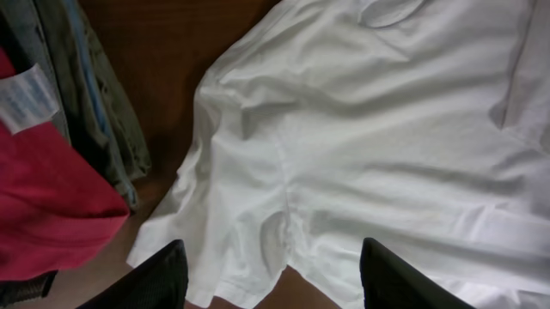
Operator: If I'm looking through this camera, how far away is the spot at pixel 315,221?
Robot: It's roughly 299 millimeters from the lens.
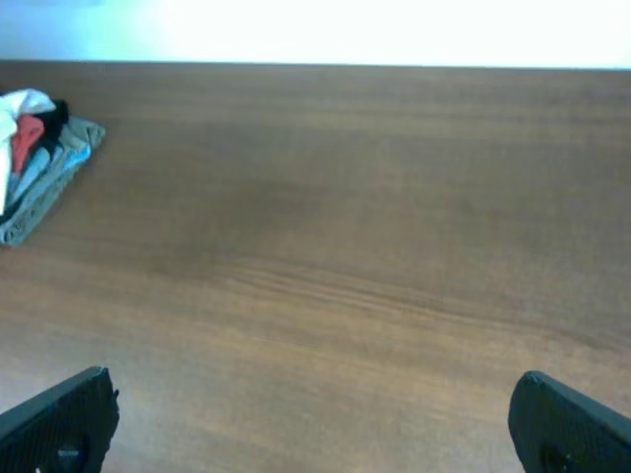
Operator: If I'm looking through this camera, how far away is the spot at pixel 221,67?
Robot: It's roughly 780 millimeters from the lens.
